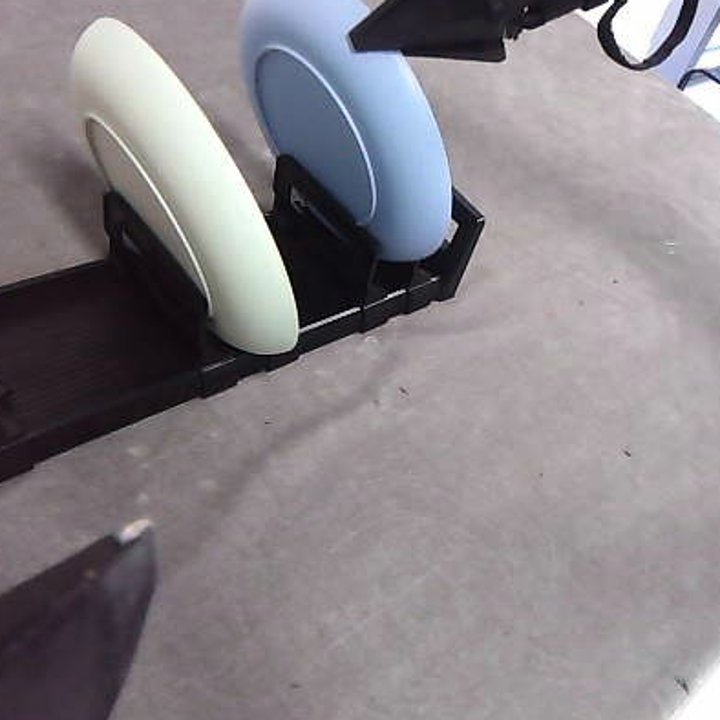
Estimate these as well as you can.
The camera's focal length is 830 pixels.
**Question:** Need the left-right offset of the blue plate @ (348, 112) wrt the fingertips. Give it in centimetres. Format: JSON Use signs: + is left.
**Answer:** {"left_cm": 6.8}

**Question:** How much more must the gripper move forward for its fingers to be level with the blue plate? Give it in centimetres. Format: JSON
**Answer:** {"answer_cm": 37.0}

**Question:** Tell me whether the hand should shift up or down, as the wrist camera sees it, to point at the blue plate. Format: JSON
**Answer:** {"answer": "up"}

